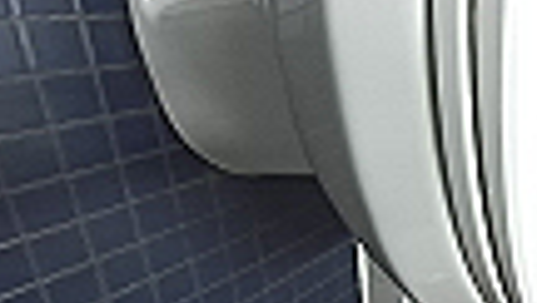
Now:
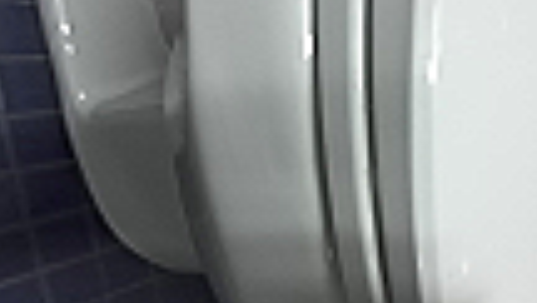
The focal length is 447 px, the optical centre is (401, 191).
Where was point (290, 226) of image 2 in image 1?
[398, 63]
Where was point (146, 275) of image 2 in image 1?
[205, 172]
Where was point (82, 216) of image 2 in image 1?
[150, 114]
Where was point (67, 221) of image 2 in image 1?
[139, 118]
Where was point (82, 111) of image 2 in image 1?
[148, 12]
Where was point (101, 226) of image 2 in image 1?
[167, 124]
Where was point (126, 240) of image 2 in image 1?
[190, 138]
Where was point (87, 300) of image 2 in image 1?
[158, 190]
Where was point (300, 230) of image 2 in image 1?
[406, 67]
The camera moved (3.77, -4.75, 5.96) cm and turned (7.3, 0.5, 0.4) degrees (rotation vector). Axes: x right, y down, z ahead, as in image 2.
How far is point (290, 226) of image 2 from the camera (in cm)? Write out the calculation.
Match in image 1: (398, 63)
Lens distortion: small
Without the rotation = (398, 63) rotated by (-7.3, -0.5, -0.4) degrees = (394, 123)
Parallax in x = 394 - 290 = 104 px
Pixels from centre = 394 - 401 = -7 px
Depth = (focal length × move right - pixels from centre × move ahead) / parallax = (447 × 3.77 - (-7) × 5.96) / 104 = (1685.19 - (-41.72)) / 104 = 1726.91 / 104 = 16.6 cm
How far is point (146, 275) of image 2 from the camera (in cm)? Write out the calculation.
Match in image 1: (205, 172)
Lens distortion: small
Without the rotation = (205, 172) rotated by (-7.3, -0.5, -0.4) degrees = (200, 230)
Parallax in x = 200 - 146 = 54 px
Pixels from centre = 200 - 401 = -201 px
Depth = (focal length × move right - pixels from centre × move ahead) / parallax = (447 × 3.77 - (-201) × 5.96) / 54 = (1685.19 - (-1197.96)) / 54 = 2883.15 / 54 = 53.4 cm
